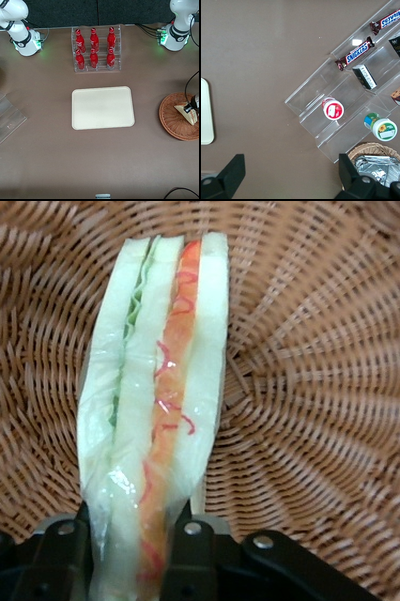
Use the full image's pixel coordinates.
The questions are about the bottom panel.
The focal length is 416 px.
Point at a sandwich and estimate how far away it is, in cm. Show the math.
Pixel: (160, 380)
Endpoints: (76, 415), (216, 429)
Span in pixels = √((216 − 76)² + (429 − 415)²) = 141 px
Real span ≈ 4.7 cm
Depth = focal length × real span ÷ span in pixels = 416 × 4.7 ÷ 141 = 13.9 cm
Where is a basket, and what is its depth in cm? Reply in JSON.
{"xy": [363, 370], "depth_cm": 21.1}
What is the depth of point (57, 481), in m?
0.250
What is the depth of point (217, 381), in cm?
14.7
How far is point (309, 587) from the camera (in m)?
0.092
